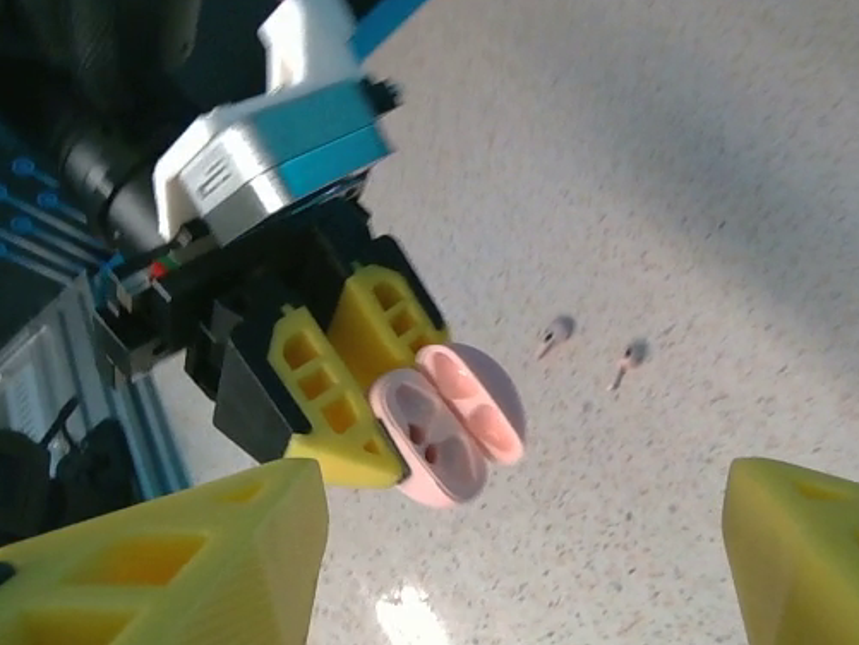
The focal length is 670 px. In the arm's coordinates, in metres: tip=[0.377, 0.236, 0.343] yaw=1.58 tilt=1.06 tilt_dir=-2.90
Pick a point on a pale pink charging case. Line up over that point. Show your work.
Pale pink charging case: at (451, 414)
Where the gripper would land: (759, 608)
Offset right in the image ≈ -0.067 m
Offset up in the image ≈ 0.048 m
Image right, in the arm's axes = (cos(yaw), sin(yaw)) = (cos(1.58), sin(1.58)) = (-0.009, 1.000)
Image up, in the arm's axes = (-sin(yaw), cos(yaw)) = (-1.000, -0.009)
Move = offset right × image right + offset up × image up = -0.067 × (-0.009, 1.000) + 0.048 × (-1.000, -0.009) = (-0.047, -0.067) m
New position = tip + move = (0.377, 0.236) + (-0.047, -0.067) = (0.330, 0.169) m
Distance to move = √((-0.047)² + (-0.067)²) = 0.082 m
Lined up to begin with (within 0.02 m)? 0.082 ≥ 0.02, so no
